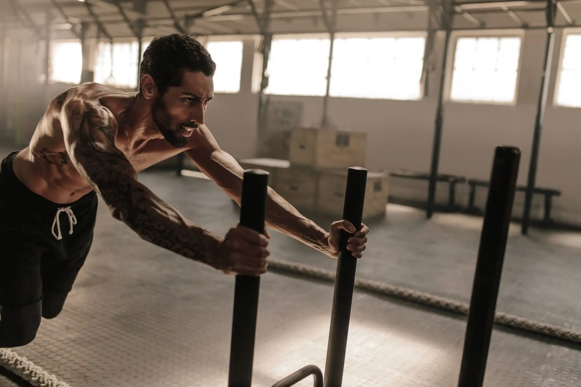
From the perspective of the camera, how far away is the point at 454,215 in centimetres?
652

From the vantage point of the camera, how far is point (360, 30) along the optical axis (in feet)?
23.2

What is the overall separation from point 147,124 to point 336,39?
759 cm

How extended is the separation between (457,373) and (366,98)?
6.30 metres

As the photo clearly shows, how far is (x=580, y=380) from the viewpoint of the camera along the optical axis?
202 cm

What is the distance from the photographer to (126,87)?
35.1ft

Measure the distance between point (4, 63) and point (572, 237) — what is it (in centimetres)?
1264

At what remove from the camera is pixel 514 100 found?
681cm

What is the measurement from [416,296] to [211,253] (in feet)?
7.32

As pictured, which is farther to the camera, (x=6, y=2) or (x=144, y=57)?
(x=6, y=2)

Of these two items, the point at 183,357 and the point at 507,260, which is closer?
the point at 183,357

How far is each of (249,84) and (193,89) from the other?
8.43m

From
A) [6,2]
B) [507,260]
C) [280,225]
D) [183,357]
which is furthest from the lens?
[6,2]

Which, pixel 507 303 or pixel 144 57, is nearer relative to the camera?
pixel 144 57

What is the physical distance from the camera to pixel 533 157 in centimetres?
543

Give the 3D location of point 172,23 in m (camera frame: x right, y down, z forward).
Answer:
(-2.20, -3.18, 9.13)

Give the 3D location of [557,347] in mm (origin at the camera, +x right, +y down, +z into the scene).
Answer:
(1293, 746, 2363)

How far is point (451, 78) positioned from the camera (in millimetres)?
7320

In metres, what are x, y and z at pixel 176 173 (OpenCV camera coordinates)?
(-2.00, -0.35, 8.54)

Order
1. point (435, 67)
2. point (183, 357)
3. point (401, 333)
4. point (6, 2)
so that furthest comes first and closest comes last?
1. point (6, 2)
2. point (435, 67)
3. point (401, 333)
4. point (183, 357)

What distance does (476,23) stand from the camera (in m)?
7.18

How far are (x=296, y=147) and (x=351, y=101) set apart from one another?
245cm

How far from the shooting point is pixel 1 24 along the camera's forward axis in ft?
36.4
